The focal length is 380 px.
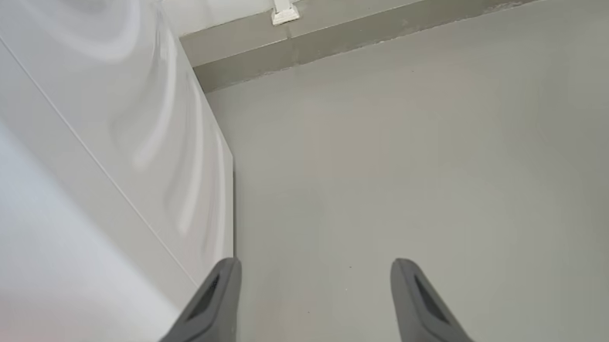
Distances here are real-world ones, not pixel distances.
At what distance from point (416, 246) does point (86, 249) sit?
18.25 inches

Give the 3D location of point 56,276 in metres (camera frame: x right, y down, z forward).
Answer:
(-0.219, 0.092, 0.322)

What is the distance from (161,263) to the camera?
37.9 centimetres

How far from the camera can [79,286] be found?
33.4cm

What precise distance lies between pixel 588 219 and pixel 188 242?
22.94 inches

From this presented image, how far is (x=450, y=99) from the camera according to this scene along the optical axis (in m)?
0.889

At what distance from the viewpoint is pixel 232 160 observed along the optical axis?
858mm

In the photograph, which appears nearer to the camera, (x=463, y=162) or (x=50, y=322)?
(x=50, y=322)

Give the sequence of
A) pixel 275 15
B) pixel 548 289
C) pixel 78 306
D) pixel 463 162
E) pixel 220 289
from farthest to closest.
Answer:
pixel 275 15 → pixel 463 162 → pixel 548 289 → pixel 78 306 → pixel 220 289

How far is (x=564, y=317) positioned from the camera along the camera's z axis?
1.492 feet

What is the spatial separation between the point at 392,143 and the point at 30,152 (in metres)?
0.668

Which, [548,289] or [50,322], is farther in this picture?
[548,289]

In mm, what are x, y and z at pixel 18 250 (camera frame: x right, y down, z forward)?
(-232, 63, 298)

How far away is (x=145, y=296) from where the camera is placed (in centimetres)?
35.8

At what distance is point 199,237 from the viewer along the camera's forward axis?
504 mm

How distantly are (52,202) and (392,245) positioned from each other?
475 millimetres

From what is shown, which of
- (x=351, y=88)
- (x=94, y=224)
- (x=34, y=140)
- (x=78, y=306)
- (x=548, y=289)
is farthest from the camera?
(x=351, y=88)

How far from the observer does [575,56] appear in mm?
904

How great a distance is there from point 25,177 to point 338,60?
100.7 centimetres

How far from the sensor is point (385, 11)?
1.125 metres

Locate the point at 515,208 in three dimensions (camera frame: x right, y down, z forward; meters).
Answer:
(0.343, 0.060, 0.610)

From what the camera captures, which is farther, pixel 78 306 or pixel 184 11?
pixel 184 11

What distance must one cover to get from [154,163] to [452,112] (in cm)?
64.6
